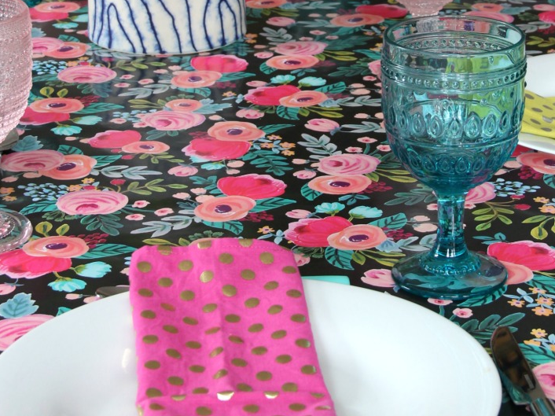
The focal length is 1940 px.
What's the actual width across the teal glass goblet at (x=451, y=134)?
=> 7.7 cm
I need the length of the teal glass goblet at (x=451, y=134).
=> 17.1 cm
